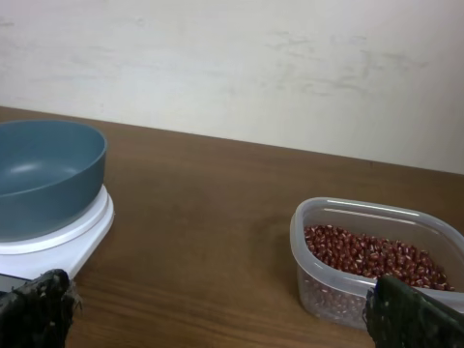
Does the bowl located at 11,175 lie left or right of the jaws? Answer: Left
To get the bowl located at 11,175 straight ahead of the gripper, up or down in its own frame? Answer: Down
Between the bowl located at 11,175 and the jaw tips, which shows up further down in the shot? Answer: The jaw tips
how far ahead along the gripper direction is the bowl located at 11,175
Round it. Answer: 26 centimetres
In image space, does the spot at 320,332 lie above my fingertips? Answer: No
